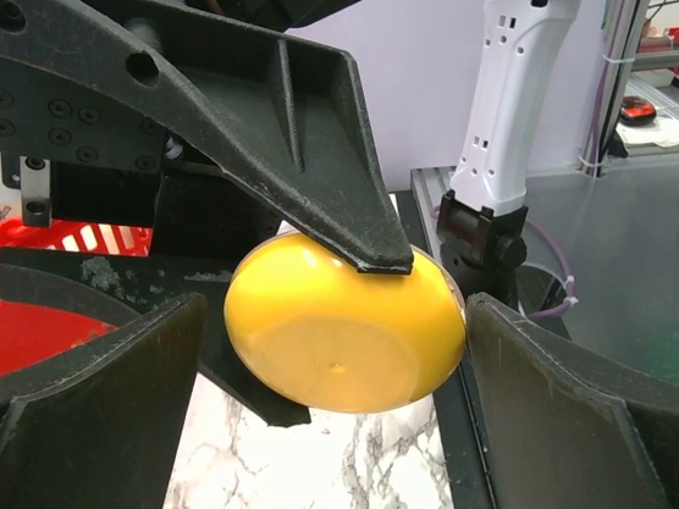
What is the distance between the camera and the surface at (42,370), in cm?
9.0 centimetres.
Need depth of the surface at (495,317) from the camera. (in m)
0.121 metres.
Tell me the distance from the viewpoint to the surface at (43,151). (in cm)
15.5 centimetres.
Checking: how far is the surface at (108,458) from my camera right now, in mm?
94 millimetres.
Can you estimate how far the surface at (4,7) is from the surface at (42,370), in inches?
3.6 inches.
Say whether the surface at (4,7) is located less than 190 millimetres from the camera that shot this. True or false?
True.
